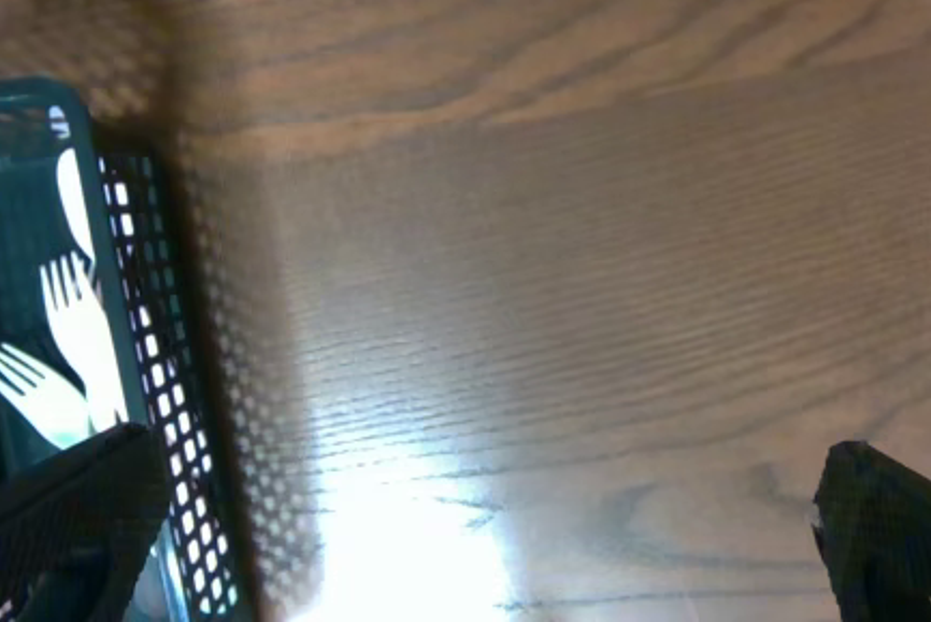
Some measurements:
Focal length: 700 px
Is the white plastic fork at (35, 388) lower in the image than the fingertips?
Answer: No.
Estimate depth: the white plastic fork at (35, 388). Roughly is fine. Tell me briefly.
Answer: 315 millimeters from the camera.
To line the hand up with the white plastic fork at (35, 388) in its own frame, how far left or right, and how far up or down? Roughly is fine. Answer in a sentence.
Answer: Move 207 millimeters left and 125 millimeters down.
